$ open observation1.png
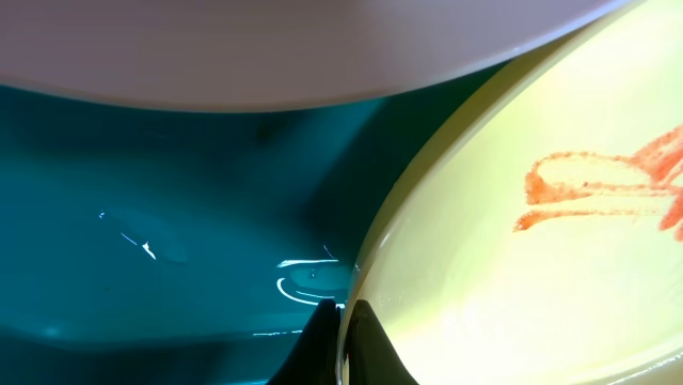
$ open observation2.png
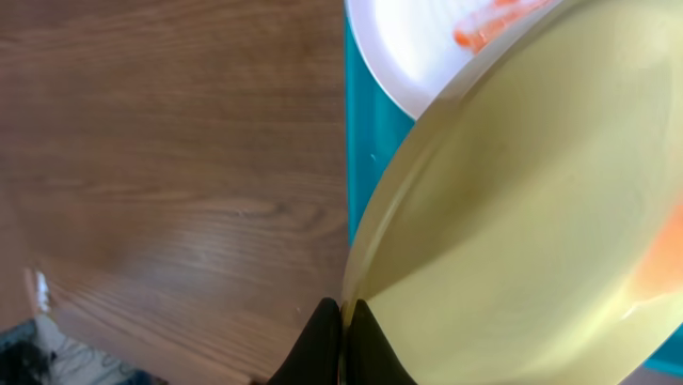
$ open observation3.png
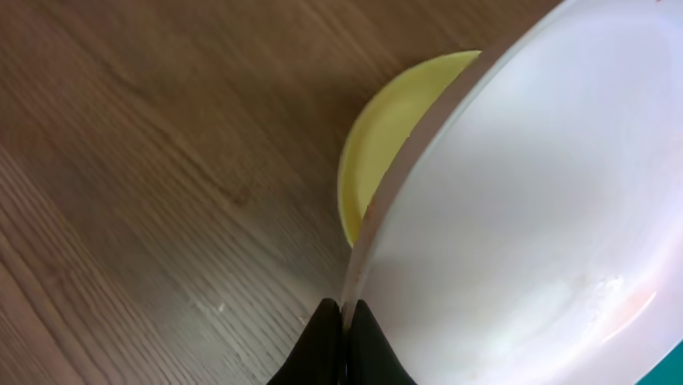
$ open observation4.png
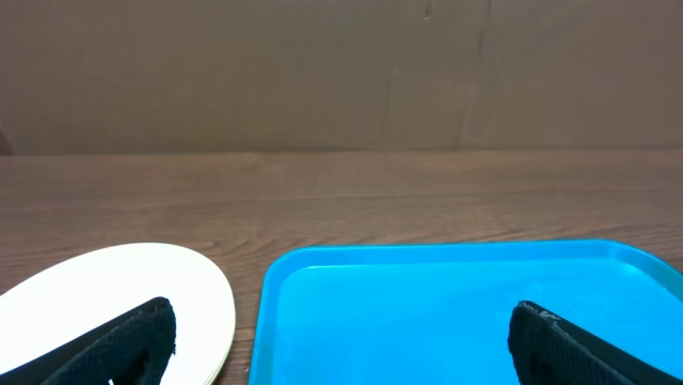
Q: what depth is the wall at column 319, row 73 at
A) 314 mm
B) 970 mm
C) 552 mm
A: C) 552 mm
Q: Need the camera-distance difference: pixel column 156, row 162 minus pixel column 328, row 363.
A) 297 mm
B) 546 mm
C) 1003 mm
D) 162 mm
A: A) 297 mm
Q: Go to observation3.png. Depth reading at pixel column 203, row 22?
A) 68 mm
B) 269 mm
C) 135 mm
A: B) 269 mm
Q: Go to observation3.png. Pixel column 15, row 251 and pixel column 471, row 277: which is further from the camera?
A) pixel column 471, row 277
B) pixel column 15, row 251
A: B) pixel column 15, row 251
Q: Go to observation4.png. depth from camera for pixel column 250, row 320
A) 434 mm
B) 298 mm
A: B) 298 mm
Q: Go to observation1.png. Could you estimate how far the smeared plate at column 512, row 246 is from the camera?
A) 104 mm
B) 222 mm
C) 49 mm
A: A) 104 mm
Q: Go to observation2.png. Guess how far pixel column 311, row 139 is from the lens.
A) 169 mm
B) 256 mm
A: B) 256 mm
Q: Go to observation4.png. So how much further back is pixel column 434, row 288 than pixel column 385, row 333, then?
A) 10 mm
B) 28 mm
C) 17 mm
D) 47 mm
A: D) 47 mm
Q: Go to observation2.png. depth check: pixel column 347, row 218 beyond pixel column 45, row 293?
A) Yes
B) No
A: B) No
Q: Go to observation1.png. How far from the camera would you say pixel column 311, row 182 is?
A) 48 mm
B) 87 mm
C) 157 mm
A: B) 87 mm
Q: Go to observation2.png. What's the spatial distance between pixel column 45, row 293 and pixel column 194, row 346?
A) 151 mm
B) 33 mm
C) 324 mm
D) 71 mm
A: C) 324 mm
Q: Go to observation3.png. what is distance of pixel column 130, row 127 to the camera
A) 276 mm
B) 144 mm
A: A) 276 mm
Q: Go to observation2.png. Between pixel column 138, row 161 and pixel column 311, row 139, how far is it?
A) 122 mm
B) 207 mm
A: B) 207 mm
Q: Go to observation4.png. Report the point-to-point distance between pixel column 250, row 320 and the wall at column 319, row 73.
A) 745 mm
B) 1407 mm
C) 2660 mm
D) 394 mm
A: D) 394 mm
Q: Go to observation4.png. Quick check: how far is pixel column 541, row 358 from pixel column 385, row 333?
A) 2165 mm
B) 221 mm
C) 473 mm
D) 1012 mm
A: B) 221 mm
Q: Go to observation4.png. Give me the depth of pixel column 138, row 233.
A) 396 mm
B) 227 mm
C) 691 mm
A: A) 396 mm
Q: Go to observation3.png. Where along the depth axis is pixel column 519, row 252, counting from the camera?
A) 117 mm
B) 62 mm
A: A) 117 mm
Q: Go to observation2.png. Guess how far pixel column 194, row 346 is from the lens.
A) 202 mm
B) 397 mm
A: B) 397 mm
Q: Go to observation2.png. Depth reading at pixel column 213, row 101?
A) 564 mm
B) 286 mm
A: B) 286 mm
